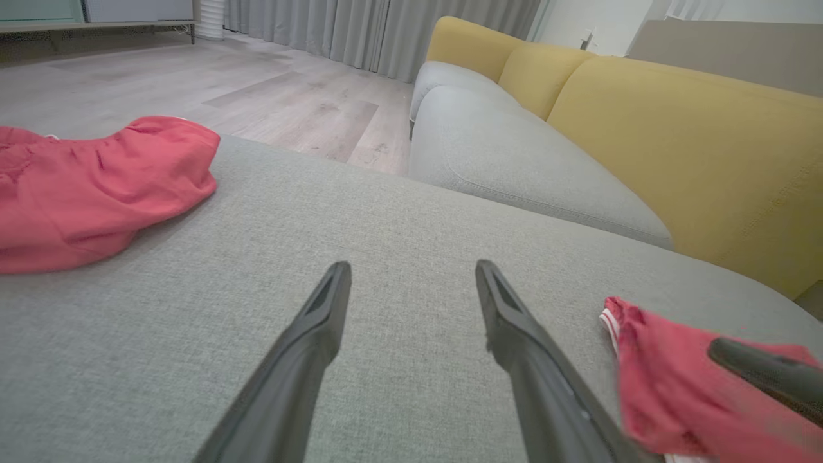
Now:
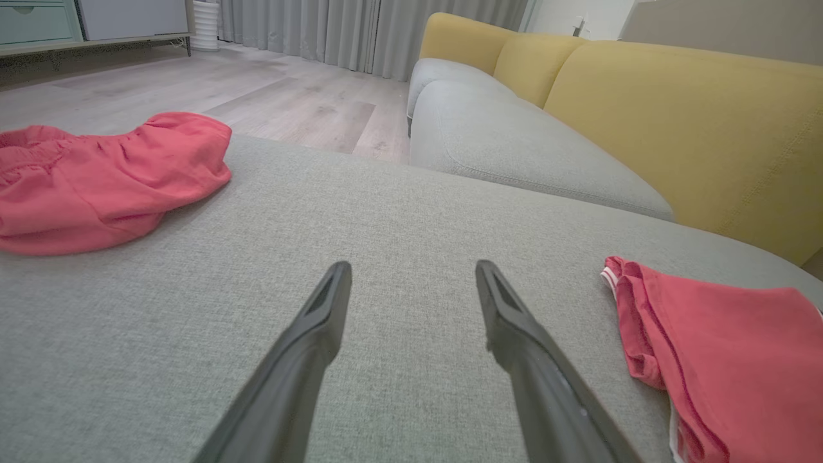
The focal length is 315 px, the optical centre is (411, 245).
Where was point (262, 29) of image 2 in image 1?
[269, 21]
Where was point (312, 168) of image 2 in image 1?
[304, 180]
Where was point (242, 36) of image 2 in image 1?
[248, 26]
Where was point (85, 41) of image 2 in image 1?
[86, 23]
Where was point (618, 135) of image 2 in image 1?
[620, 154]
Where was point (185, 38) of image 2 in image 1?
[190, 26]
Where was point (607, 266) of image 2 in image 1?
[606, 307]
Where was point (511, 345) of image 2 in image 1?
on the gripper
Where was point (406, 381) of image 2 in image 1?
[385, 440]
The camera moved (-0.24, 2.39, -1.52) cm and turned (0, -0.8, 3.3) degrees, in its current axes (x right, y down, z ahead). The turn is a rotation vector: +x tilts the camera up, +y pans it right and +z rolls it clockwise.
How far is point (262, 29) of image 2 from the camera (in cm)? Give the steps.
In image 1: (269, 21)
Lens distortion: small
With the camera's turn undone = (269, 21) rotated by (0, 0.8, -3.3) degrees = (262, 31)
Parallax in y = 31 - 29 = 2 px, too small to triangulate
Estimated depth ≈ 317.4 cm
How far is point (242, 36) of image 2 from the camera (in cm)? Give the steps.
In image 1: (248, 26)
Lens distortion: small
With the camera's turn undone = (248, 26) rotated by (0, 0.8, -3.3) degrees = (241, 37)
Parallax in x = 241 - 242 = -1 px, too small to triangulate
Estimated depth ≈ 319.8 cm
